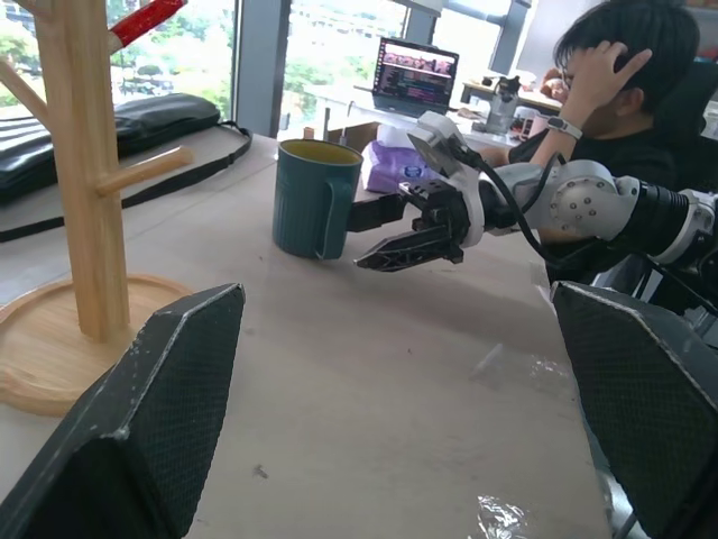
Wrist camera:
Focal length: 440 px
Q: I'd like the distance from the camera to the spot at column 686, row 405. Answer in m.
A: ~0.061 m
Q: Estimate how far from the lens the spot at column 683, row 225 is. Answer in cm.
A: ~35.6 cm
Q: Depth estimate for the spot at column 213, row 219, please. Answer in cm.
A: ~44.7 cm
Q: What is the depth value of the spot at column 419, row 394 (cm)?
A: ~28.6 cm
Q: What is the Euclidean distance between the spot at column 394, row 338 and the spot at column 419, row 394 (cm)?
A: ~5.7 cm
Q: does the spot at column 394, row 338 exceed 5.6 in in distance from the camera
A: yes
